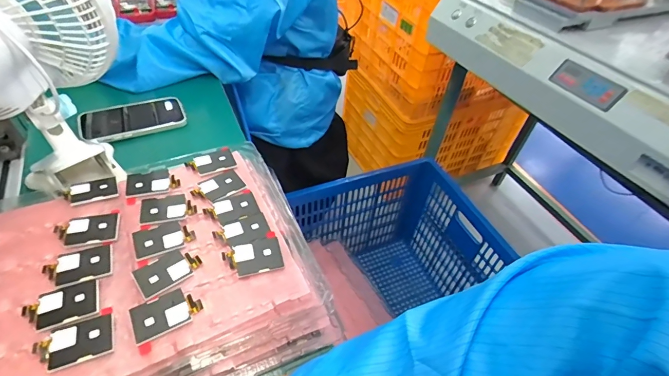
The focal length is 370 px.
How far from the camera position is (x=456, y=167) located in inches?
64.83

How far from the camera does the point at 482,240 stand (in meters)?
1.013

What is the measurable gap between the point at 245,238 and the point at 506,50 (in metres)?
0.661

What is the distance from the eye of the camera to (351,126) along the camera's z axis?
1641 millimetres

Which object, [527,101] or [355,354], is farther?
[527,101]

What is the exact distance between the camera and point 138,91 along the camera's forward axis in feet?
2.106

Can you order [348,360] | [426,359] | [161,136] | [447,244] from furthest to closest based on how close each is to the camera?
[447,244], [161,136], [348,360], [426,359]

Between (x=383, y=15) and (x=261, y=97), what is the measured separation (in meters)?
0.557

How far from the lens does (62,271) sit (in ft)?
1.151

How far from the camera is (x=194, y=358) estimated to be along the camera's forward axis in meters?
0.328

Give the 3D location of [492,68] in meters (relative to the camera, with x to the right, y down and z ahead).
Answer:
(0.330, -0.251, 0.777)

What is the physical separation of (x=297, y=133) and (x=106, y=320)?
2.223ft

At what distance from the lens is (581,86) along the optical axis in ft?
2.163

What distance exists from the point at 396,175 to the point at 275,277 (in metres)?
0.786

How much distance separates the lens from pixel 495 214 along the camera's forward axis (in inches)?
66.40

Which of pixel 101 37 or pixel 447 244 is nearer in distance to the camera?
pixel 101 37

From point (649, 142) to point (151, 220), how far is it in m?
0.705

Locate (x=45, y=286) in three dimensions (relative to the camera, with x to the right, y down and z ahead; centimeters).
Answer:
(-26.4, 9.0, 34.0)

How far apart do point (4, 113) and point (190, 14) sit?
36.1 cm

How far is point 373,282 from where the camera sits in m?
1.290

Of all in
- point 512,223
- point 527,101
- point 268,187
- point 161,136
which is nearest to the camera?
point 268,187

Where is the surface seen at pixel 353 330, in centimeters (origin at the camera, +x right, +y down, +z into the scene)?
(4.8, 35.2, 91.7)

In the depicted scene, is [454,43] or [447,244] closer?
[454,43]
